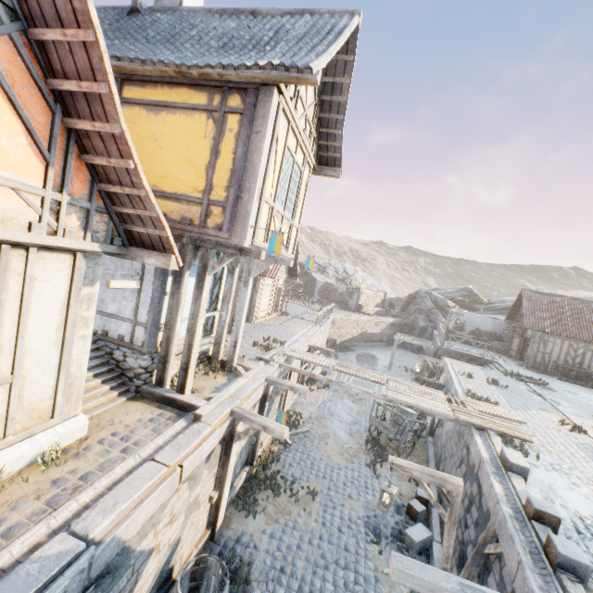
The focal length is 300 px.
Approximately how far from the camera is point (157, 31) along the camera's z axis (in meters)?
7.24

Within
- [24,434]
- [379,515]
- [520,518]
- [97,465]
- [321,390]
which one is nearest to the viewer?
[24,434]

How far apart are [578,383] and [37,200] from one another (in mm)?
28420

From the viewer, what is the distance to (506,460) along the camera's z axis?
700cm

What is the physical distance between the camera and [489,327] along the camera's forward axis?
2884 cm

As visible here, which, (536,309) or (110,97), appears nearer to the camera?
(110,97)

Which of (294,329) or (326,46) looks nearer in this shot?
(326,46)

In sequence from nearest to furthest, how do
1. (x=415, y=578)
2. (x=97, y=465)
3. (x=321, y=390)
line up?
(x=415, y=578), (x=97, y=465), (x=321, y=390)

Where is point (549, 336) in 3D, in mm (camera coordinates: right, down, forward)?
(18723, 2978, 21906)

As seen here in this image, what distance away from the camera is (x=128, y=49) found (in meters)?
6.40

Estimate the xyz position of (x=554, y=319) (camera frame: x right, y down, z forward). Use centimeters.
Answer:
(1964, 173, 2256)

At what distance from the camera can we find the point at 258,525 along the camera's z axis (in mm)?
8047

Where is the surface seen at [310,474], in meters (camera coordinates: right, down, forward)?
(0.51, 6.33, 10.52)

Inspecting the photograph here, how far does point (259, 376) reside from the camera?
945cm

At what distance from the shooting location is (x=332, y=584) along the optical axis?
22.7ft

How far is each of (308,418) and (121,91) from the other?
13.9 metres

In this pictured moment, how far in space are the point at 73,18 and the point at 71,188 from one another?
192cm

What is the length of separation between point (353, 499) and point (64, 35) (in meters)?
12.3

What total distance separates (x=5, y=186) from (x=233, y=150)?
3.59 metres

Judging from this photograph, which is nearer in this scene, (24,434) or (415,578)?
(415,578)

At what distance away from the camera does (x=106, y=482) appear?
4.39 m

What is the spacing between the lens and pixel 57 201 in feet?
13.1

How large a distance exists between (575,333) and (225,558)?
87.0 ft
